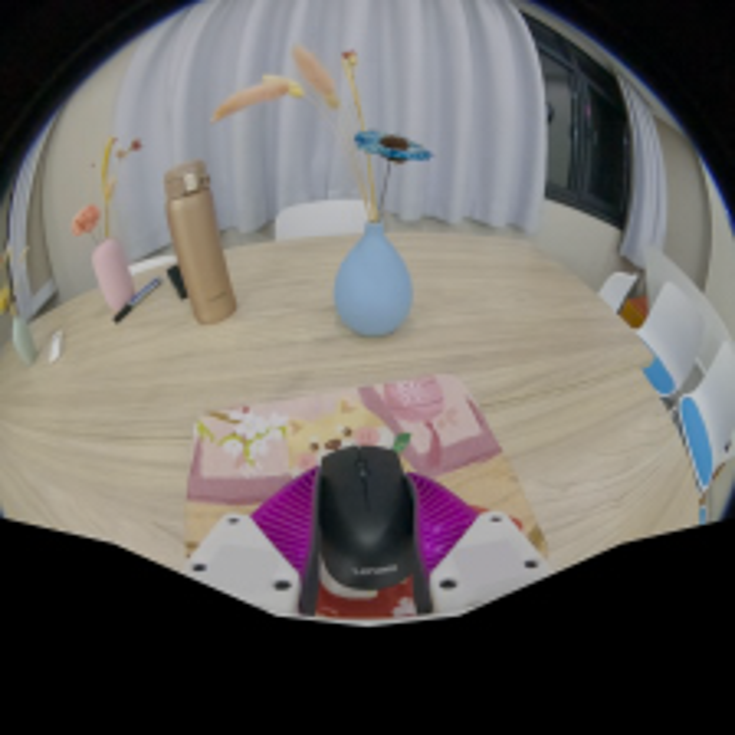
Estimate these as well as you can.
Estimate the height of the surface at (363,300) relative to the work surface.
Roughly 2.4 inches

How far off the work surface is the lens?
Roughly 8.1 inches

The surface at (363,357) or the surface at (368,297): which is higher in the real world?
The surface at (368,297)

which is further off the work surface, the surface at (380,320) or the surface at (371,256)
The surface at (371,256)

